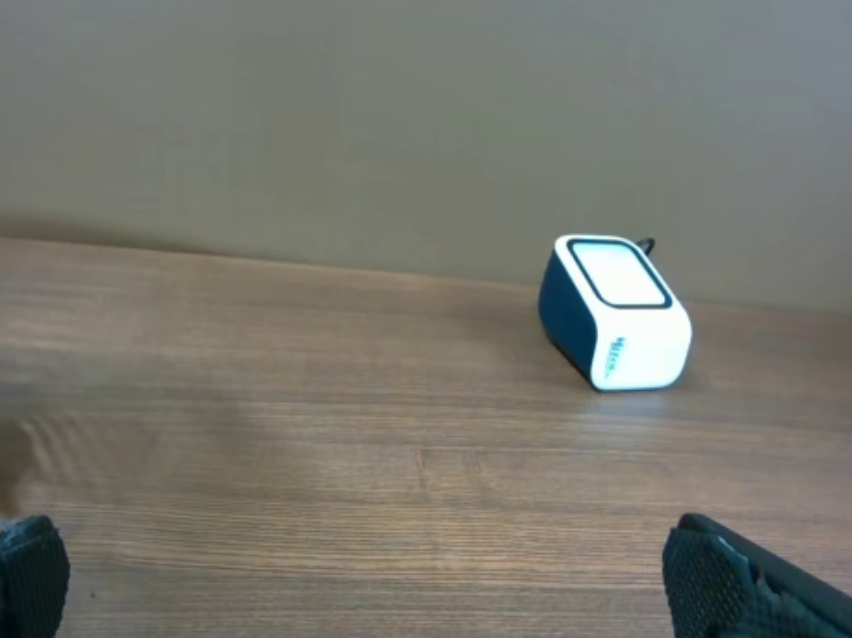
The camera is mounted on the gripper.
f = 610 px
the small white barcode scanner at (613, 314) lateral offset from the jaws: right: 0.185 meters
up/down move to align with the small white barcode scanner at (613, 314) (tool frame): down: 0.115 meters
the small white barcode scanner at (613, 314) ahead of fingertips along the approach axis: 0.346 meters
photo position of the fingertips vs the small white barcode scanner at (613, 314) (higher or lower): lower
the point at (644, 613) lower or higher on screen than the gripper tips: lower
